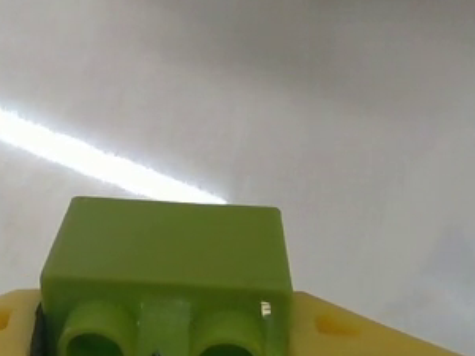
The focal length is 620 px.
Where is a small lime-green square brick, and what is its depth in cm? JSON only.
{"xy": [165, 296], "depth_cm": 7.9}
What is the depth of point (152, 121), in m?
0.14
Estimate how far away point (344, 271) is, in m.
0.16
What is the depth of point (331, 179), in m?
0.15
